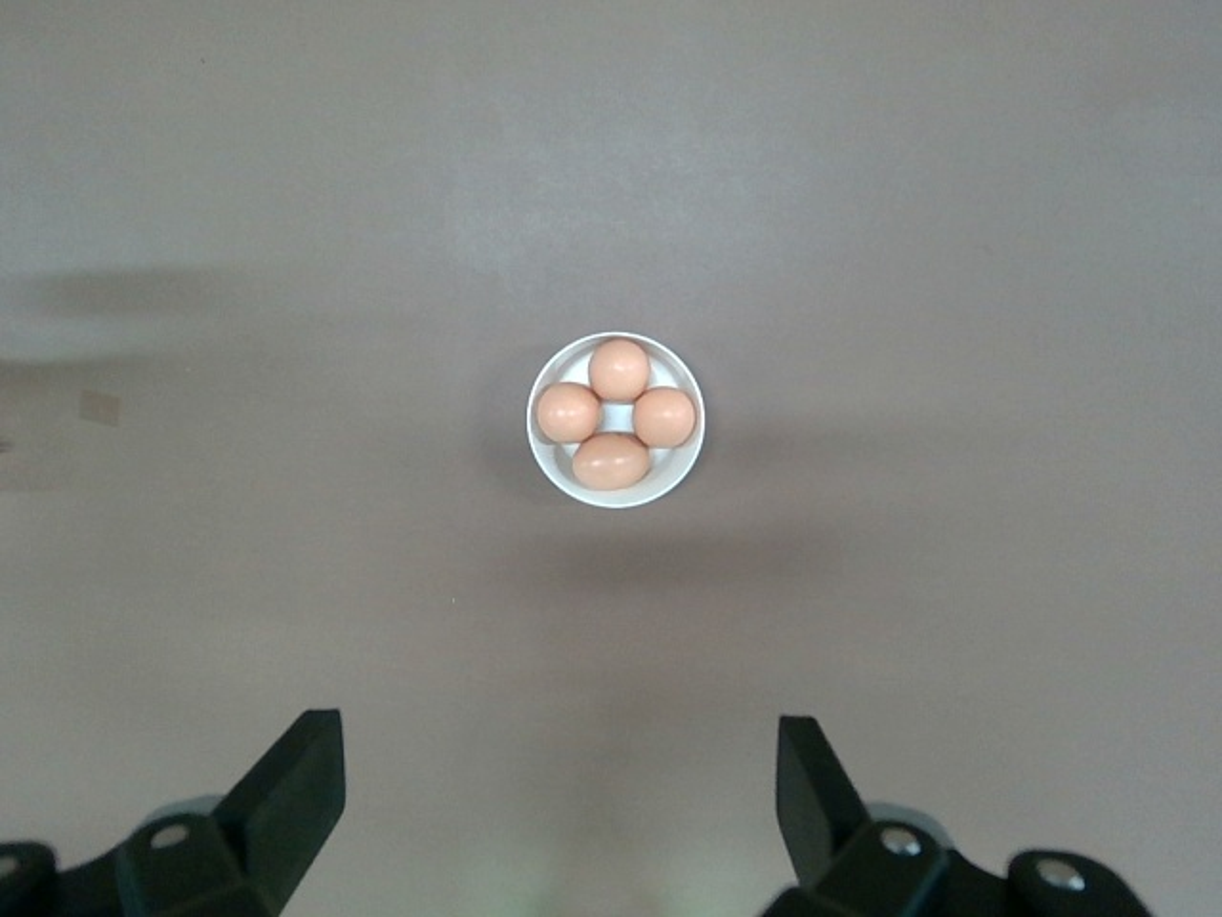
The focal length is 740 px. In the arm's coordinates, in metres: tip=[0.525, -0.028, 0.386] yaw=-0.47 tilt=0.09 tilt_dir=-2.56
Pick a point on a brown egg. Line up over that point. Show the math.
Brown egg: pixel (613, 459)
Spot straight below the gripper: (616, 452)
Error right in the picture ≈ -0.002 m
Error up in the picture ≈ -0.004 m
Picture right, in the arm's axes = (cos(yaw), sin(yaw)) = (cos(-0.47), sin(-0.47)) = (0.892, -0.453)
Picture up, in the arm's axes = (-sin(yaw), cos(yaw)) = (0.453, 0.892)
Move = error right × picture right + error up × picture up = -0.002 × (0.892, -0.453) + (-0.004) × (0.453, 0.892) = (-0.004, -0.003) m
Target = tip + move = (0.525, -0.028) + (-0.004, -0.003) = (0.521, -0.031) m
Length of the move = √((-0.004)² + (-0.003)²) = 0.005 m
Lined up before the move (within 0.02 m)? 0.005 < 0.02, so yes
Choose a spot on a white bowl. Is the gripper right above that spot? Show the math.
White bowl: pixel (569, 363)
Spot straight below the gripper: (616, 452)
Error right in the picture ≈ -0.033 m
Error up in the picture ≈ 0.059 m
Picture right, in the arm's axes = (cos(yaw), sin(yaw)) = (cos(-0.47), sin(-0.47)) = (0.892, -0.453)
Picture up, in the arm's axes = (-sin(yaw), cos(yaw)) = (0.453, 0.892)
Move = error right × picture right + error up × picture up = -0.033 × (0.892, -0.453) + 0.059 × (0.453, 0.892) = (-0.003, 0.068) m
Target = tip + move = (0.525, -0.028) + (-0.003, 0.068) = (0.522, 0.040) m
Length of the move = √((-0.003)² + 0.068²) = 0.068 m
Lined up (within 0.02 m)? 0.068 ≥ 0.02, so no
